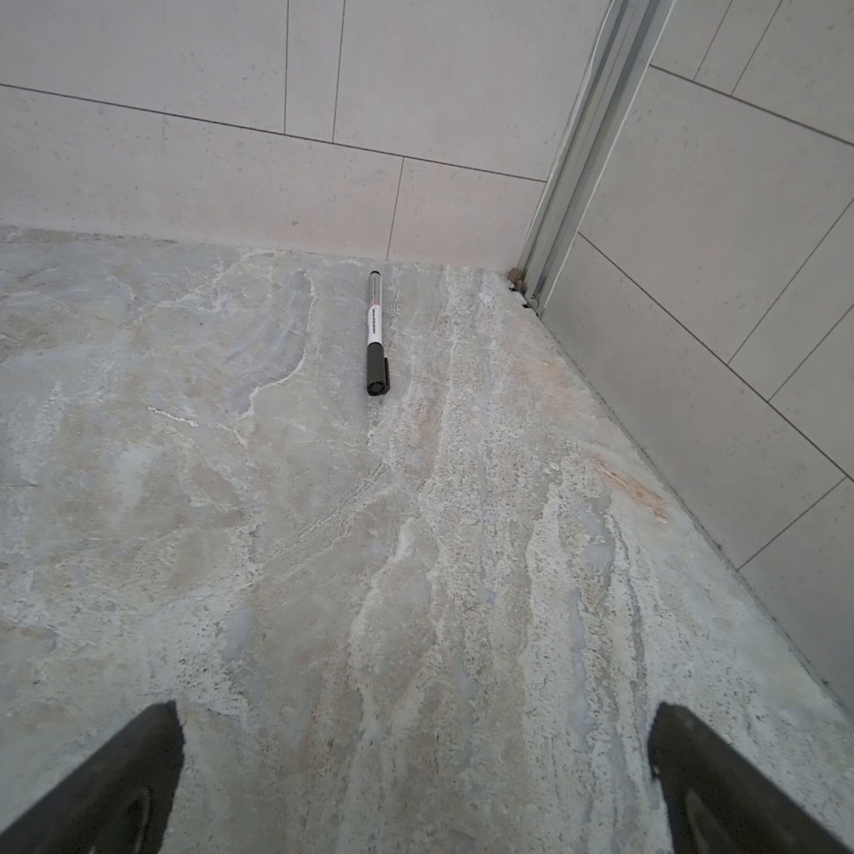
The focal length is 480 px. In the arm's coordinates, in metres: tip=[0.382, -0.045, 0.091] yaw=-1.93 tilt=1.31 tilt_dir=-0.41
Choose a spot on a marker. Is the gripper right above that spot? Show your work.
Marker: pixel (376, 336)
Spot straight below the gripper: (360, 832)
Gap right in the image ≈ -0.011 m (measured in the arm's xy plane; from this camera angle, the point appears right of the landing spot)
Gap up in the image ≈ 0.259 m
Image right, in the arm's axes = (cos(yaw), sin(yaw)) = (cos(-1.93), sin(-1.93)) = (-0.352, -0.936)
Image up, in the arm's axes = (-sin(yaw), cos(yaw)) = (0.936, -0.352)
Move = gap right · image right + gap up · image up = -0.011 · (-0.352, -0.936) + 0.259 · (0.936, -0.352) = (0.246, -0.081) m
Target = tip + move = (0.382, -0.045) + (0.246, -0.081) = (0.628, -0.126) m
Distance to move = √(0.246² + (-0.081)²) = 0.259 m
Lined up (within 0.02 m)? 0.259 ≥ 0.02, so no
